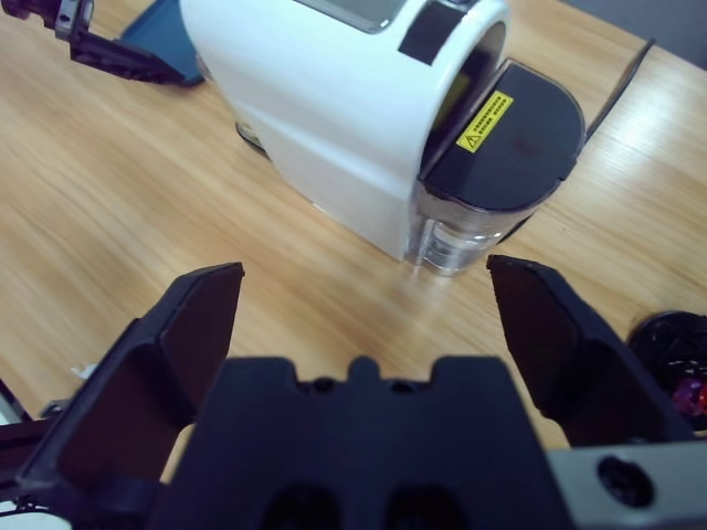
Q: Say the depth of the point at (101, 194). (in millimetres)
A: About 416 mm
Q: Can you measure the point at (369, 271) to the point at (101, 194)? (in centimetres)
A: About 36.2 cm
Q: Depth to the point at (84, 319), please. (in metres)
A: About 0.376 m
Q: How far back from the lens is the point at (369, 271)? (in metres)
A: About 0.361 m
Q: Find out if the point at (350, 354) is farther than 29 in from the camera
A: No
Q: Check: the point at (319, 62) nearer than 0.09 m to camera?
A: No
